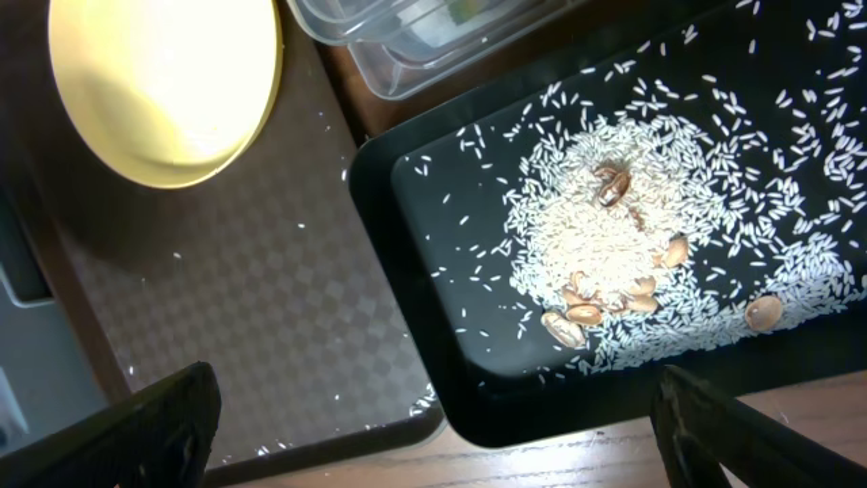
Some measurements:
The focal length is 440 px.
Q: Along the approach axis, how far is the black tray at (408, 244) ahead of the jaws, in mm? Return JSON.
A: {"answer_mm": 181}
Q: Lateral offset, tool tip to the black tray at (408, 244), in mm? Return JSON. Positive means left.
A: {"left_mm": 15}
